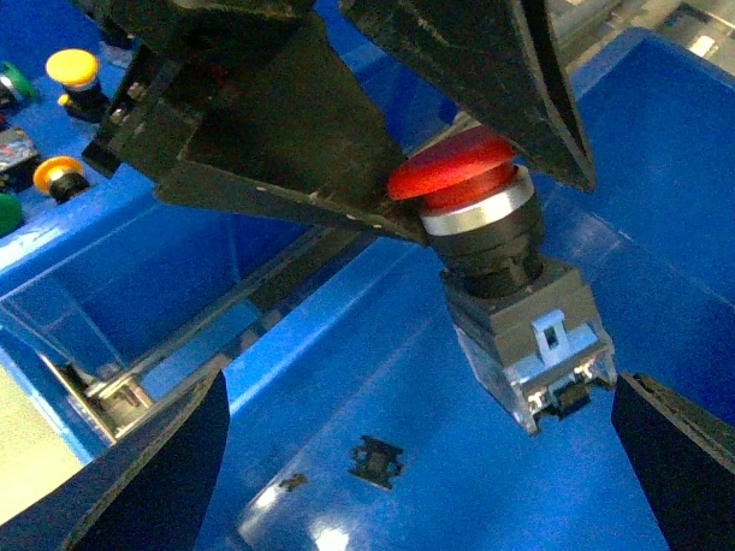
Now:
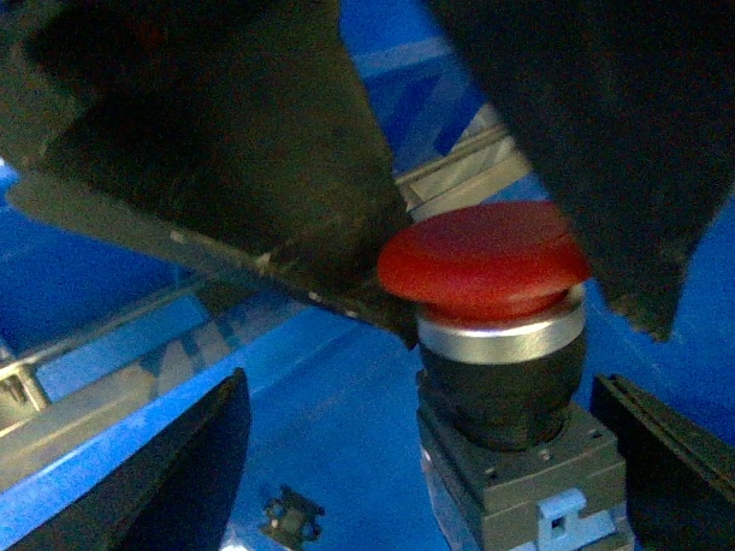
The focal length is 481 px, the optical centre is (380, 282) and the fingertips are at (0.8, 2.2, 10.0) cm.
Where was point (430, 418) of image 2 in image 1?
[452, 296]
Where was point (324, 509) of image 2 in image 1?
[402, 449]
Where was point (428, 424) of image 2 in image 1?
[453, 301]
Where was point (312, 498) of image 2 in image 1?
[390, 442]
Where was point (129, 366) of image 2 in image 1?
[215, 356]
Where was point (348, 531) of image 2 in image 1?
[425, 462]
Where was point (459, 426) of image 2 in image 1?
[470, 290]
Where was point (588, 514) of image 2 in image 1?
[572, 327]
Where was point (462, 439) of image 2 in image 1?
[474, 298]
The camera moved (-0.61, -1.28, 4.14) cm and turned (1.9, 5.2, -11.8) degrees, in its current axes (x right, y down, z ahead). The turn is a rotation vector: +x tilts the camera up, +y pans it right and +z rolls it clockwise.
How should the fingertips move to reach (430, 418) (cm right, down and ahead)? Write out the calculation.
Match in image 1: (452, 296)
Lens distortion: small
Corrected for the turn = (452, 296) rotated by (-1.9, -5.2, 11.8) degrees = (402, 322)
Parallax in y = 322 - 418 = -96 px
Pixels from centre = 322 - 282 = 40 px
Depth = (focal length · move down - pixels from centre · move ahead) / parallax = (481 · (-1.28) - 40 · 4.14) / (-96) = (-615.68 - 165.6) / (-96) = -781.28 / (-96) = 8.1 cm
Right of the camera = (x - centre x) · depth / focal length = (430 - 380) · 8.1 / 481 = 0.8 cm
Down from the camera = (y - centre y) · depth / focal length = (418 - 282) · 8.1 / 481 = 2.3 cm
From the fingertips = (right, down, depth) - fingertips = (0.8, 2.3, 8.1) - (0.8, 2.2, 10.0) = (0.0, 0.1, -1.9) cm
Between the fingers? yes
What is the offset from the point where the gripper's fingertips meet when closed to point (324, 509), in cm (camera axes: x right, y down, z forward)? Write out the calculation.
Match in image 1: (402, 449)
Lens distortion: small
Corrected for the turn = (402, 449) rotated by (-1.9, -5.2, 11.8) degrees = (322, 464)
Parallax in y = 464 - 509 = -45 px
Pixels from centre = 464 - 282 = 182 px
Depth = (focal length · move down - pixels from centre · move ahead) / parallax = (481 · (-1.28) - 182 · 4.14) / (-45) = (-615.68 - 753.48) / (-45) = -1369.16 / (-45) = 30.4 cm
Right of the camera ≈ -3.6 cm
Down from the camera ≈ 14.5 cm
From the fingertips = (right, down, depth) - fingertips = (-3.6, 14.5, 30.4) - (0.8, 2.2, 10.0) = (-4.4, 12.3, 20.4) cm
Between the fingers? no
